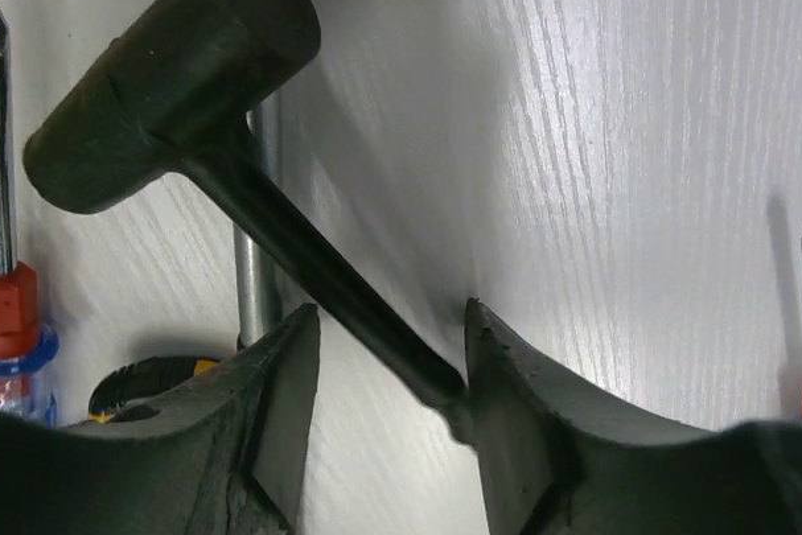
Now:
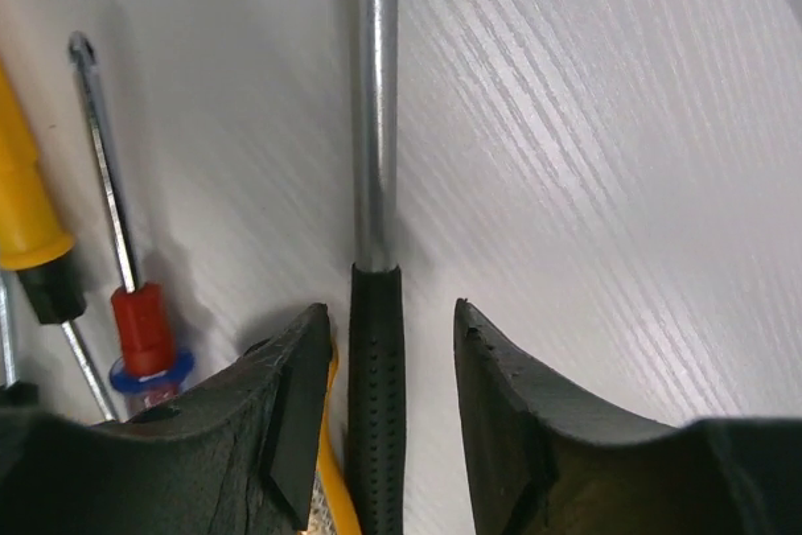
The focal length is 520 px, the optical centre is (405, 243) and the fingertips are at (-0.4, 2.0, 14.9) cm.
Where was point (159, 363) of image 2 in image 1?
[14, 350]
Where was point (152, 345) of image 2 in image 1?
[10, 331]
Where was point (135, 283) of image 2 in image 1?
[8, 265]
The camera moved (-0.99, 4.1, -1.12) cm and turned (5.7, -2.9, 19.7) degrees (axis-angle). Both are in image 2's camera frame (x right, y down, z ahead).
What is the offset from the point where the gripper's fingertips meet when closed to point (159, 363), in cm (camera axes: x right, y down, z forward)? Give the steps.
In image 1: (14, 350)
Lens distortion: small
With the camera's turn undone = (14, 350) rotated by (-5.7, 2.9, -19.7) degrees = (107, 523)
Parallax in y = 523 - 363 = 160 px
Pixels from centre = 523 - 243 = 280 px
Depth = (focal length * move down - pixels from centre * move ahead) / parallax = (520 * 4.1 - 280 * (-1.12)) / 160 = (2132 - (-313.6)) / 160 = 2445.6 / 160 = 15.3 cm
Right of the camera = (x - centre x) * depth / focal length = (159 - 405) * 15.3 / 520 = -7.2 cm
Down from the camera = (y - centre y) * depth / focal length = (363 - 243) * 15.3 / 520 = 3.5 cm
Offset = (right, down, depth) - fingertips = (-7.2, 3.5, 15.3) - (-0.4, 2.0, 14.9) = (-6.8, 1.5, 0.4) cm
Between the fingers? no
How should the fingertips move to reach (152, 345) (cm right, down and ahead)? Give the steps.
In image 1: (10, 331)
Lens distortion: small
With the camera's turn undone = (10, 331) rotated by (-5.7, 2.9, -19.7) degrees = (98, 505)
Parallax in y = 505 - 345 = 160 px
Pixels from centre = 505 - 243 = 262 px
Depth = (focal length * move down - pixels from centre * move ahead) / parallax = (520 * 4.1 - 262 * (-1.12)) / 160 = (2132 - (-293.44)) / 160 = 2425.44 / 160 = 15.2 cm
Right of the camera = (x - centre x) * depth / focal length = (152 - 405) * 15.2 / 520 = -7.4 cm
Down from the camera = (y - centre y) * depth / focal length = (345 - 243) * 15.2 / 520 = 3.0 cm
Offset = (right, down, depth) - fingertips = (-7.4, 3.0, 15.2) - (-0.4, 2.0, 14.9) = (-7.0, 1.0, 0.3) cm
Between the fingers? no
